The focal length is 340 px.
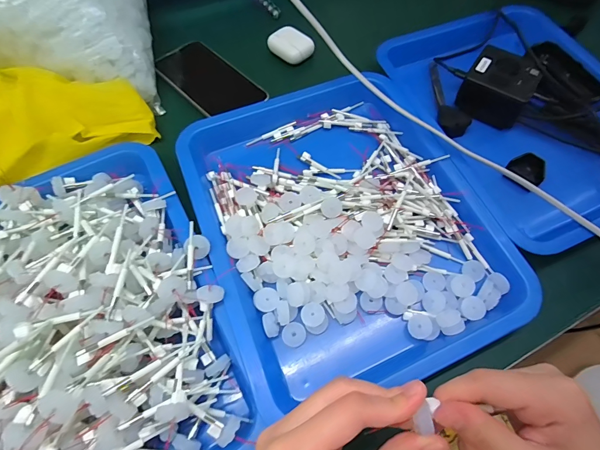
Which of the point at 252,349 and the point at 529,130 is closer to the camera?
the point at 252,349

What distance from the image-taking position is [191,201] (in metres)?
0.35

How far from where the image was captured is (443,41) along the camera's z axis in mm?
433

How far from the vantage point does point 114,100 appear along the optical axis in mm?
411

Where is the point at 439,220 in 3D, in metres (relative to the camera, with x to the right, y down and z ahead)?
(0.145, -0.005, 0.341)

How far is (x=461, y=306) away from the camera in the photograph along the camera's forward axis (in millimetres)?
299

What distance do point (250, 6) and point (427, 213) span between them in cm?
42.1

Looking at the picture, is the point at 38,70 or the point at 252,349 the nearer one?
the point at 252,349

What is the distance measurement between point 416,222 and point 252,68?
31.7 cm

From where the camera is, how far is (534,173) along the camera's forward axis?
1.191ft

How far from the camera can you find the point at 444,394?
0.18 m

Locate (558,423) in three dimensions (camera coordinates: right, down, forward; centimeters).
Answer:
(13.1, 10.1, 16.0)

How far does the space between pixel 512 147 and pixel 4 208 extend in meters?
0.54

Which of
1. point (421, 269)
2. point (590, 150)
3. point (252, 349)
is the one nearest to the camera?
point (252, 349)

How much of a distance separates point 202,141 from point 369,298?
247mm

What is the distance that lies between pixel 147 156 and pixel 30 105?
125 mm

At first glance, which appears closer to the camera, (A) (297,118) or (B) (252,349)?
(B) (252,349)

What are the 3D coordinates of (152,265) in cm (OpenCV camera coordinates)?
(-12.2, 3.4, 30.7)

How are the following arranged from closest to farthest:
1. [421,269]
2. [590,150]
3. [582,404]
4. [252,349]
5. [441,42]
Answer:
[582,404], [252,349], [421,269], [590,150], [441,42]

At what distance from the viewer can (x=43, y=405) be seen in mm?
229

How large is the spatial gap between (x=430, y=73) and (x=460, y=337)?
1.112 ft

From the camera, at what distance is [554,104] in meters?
0.39

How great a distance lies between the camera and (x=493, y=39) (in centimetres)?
45.3
